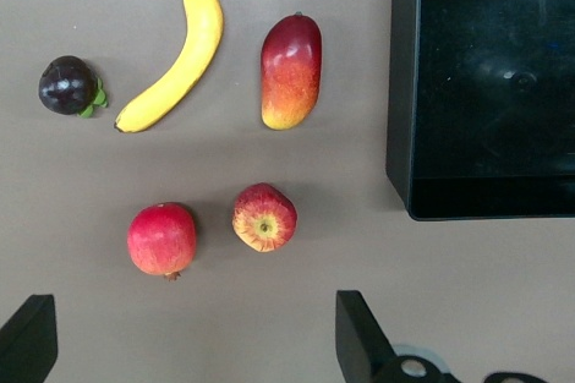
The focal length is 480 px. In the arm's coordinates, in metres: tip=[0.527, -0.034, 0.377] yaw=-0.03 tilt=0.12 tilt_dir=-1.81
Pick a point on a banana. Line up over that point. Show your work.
Banana: at (164, 94)
Going straight down, the gripper lands at: (228, 109)
Gap right in the image ≈ -0.067 m
Gap up in the image ≈ 0.023 m
Image right, in the arm's axes = (cos(yaw), sin(yaw)) = (cos(-0.03), sin(-0.03)) = (1.000, -0.030)
Image up, in the arm's axes = (-sin(yaw), cos(yaw)) = (0.030, 1.000)
Move = gap right * image right + gap up * image up = -0.067 * (1.000, -0.030) + 0.023 * (0.030, 1.000) = (-0.066, 0.025) m
New position = tip + move = (0.527, -0.034) + (-0.066, 0.025) = (0.461, -0.009) m
Distance to move = sqrt((-0.066)^2 + 0.025^2) = 0.071 m
Lined up before moving (within 0.02 m)? 0.071 >= 0.02, so no
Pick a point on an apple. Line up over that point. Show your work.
Apple: at (264, 213)
Going straight down, the gripper lands at: (228, 109)
Gap right in the image ≈ 0.038 m
Gap up in the image ≈ -0.100 m
Image right, in the arm's axes = (cos(yaw), sin(yaw)) = (cos(-0.03), sin(-0.03)) = (1.000, -0.030)
Image up, in the arm's axes = (-sin(yaw), cos(yaw)) = (0.030, 1.000)
Move = gap right * image right + gap up * image up = 0.038 * (1.000, -0.030) + (-0.100) * (0.030, 1.000) = (0.035, -0.101) m
New position = tip + move = (0.527, -0.034) + (0.035, -0.101) = (0.562, -0.135) m
Distance to move = sqrt(0.035^2 + (-0.101)^2) = 0.107 m
Lined up before moving (within 0.02 m)? 0.107 >= 0.02, so no
